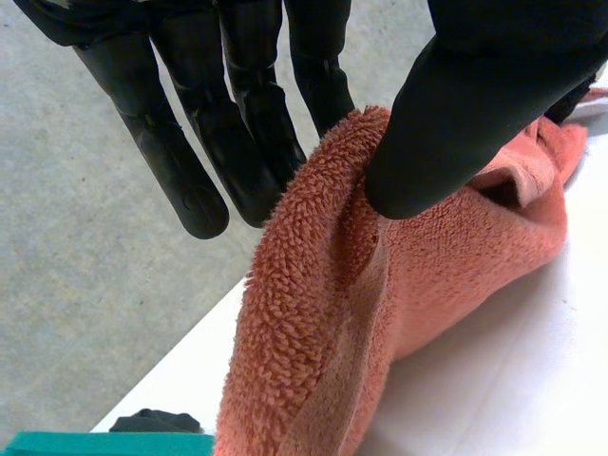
(1) Of the point at [56, 99] and the point at [415, 26], which sits deeper in the scene?
Solution: The point at [415, 26]
(2) distance camera the point at [11, 164]
Answer in cm.
Solution: 55.6 cm
(3) Which is at a greater distance from the camera, the point at [418, 442] or the point at [96, 223]?
Solution: The point at [96, 223]
(4) What distance separates the point at [415, 26] from the point at [11, 164]? Answer in cm.
Solution: 97.4 cm
(5) the depth at the point at [75, 207]? Answer in cm.
Solution: 59.9 cm
(6) Report the depth value at the point at [351, 75]. Answer in cm.
Solution: 88.9 cm
(7) What's the 3D distance the point at [96, 223] to the point at [75, 207]? Answer in cm.
Solution: 4.0 cm
(8) In the actual world, the point at [351, 75] is how far from the point at [418, 442]? Answer in cm.
Solution: 81.2 cm
